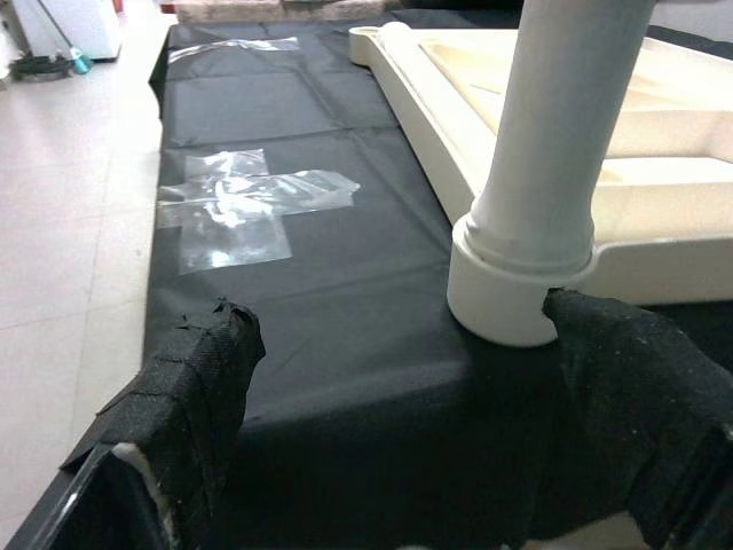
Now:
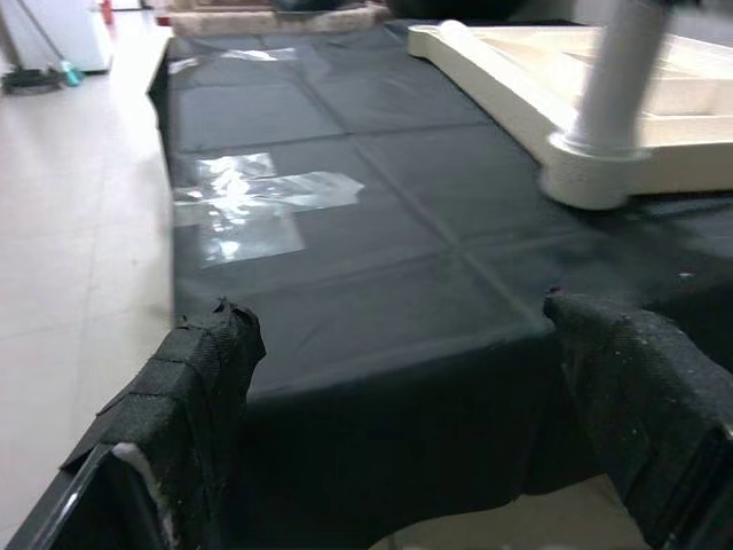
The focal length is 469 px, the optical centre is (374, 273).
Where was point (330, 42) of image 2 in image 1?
[335, 31]
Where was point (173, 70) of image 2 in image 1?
[171, 59]
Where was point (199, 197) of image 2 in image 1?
[186, 196]
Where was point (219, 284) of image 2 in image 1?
[198, 293]
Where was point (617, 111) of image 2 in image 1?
moved
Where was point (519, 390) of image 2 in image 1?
[519, 421]
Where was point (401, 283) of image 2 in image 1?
[394, 297]
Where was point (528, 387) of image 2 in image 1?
[529, 419]
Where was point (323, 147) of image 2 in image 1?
[320, 143]
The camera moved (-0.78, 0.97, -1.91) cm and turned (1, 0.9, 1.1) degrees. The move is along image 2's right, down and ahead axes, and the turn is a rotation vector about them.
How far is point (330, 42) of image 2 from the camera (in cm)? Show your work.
Same point in image 1: (335, 31)
Lens distortion: small
With the camera's turn undone = (335, 31) rotated by (-1, -0.9, -1.1) degrees = (323, 42)
Shift in x = 323 − 330 = -7 px, too small to triangulate
Depth ≈ 74.2 cm
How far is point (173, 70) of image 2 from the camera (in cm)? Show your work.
Same point in image 1: (171, 59)
Lens distortion: small
With the camera's turn undone = (171, 59) rotated by (-1, -0.9, -1.1) degrees = (160, 71)
Shift in x = 160 − 173 = -13 px
Pixels from centre = 160 − 374 = -214 px
Depth = (focal length × move right − pixels from centre × move ahead) / shift = (469 × (-0.78) − (-214) × (-1.91)) / (-13) = (-365.82 − 408.74) / (-13) = -774.56 / (-13) = 59.6 cm
